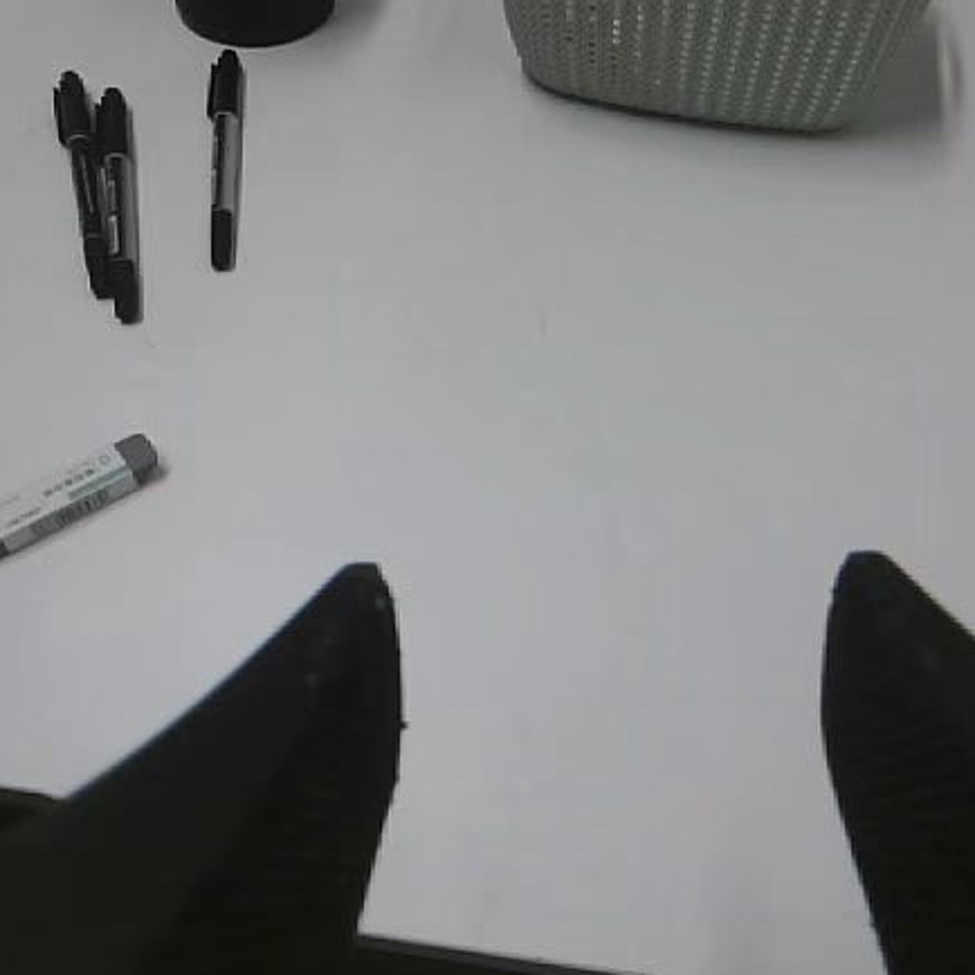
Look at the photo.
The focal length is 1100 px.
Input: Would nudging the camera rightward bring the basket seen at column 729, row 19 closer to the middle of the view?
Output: yes
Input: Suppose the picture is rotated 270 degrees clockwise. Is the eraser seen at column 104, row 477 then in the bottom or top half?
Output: bottom
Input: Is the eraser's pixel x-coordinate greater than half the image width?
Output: no
